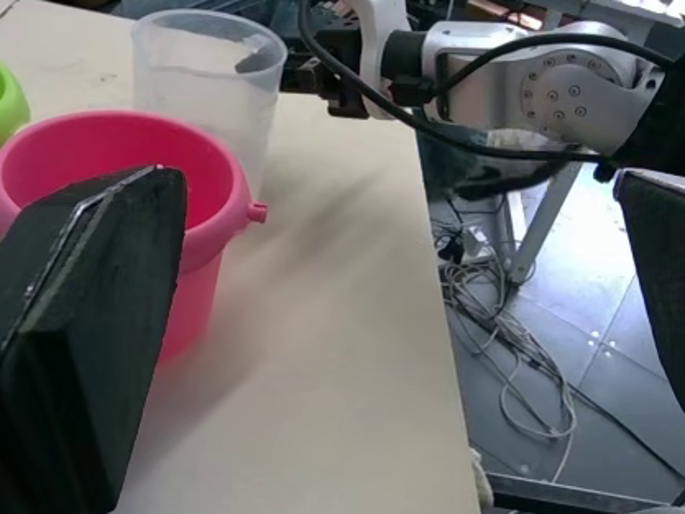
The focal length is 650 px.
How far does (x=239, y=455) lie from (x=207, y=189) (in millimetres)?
118

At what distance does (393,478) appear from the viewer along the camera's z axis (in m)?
0.292

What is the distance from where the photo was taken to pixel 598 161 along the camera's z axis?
1.195ft

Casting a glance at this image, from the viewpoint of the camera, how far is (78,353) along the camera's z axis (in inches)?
2.44

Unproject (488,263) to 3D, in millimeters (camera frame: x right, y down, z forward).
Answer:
(329, 13, 1451)

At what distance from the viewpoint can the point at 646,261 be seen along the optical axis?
9.2 centimetres

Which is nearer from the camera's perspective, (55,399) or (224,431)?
(55,399)

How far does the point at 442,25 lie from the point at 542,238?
41.50 inches

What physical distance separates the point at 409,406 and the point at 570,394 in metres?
0.986

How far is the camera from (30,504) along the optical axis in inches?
2.56

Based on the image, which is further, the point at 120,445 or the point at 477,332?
the point at 477,332

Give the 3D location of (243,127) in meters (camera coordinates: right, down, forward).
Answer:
(-0.053, -0.071, 0.349)

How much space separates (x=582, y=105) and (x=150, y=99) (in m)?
0.235

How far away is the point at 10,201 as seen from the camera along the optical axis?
244mm

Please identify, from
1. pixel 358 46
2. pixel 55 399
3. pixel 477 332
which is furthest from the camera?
pixel 477 332

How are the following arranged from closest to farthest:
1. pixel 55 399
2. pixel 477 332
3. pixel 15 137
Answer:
pixel 55 399 → pixel 15 137 → pixel 477 332

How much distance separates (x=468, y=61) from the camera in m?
0.356

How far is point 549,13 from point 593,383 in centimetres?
69.4

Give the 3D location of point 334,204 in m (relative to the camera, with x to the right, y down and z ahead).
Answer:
(-0.006, -0.036, 0.443)

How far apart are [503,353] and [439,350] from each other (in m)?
0.954

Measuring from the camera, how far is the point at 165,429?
11.30 inches

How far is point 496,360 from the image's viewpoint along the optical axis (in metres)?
1.247

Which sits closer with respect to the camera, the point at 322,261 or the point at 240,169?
the point at 240,169
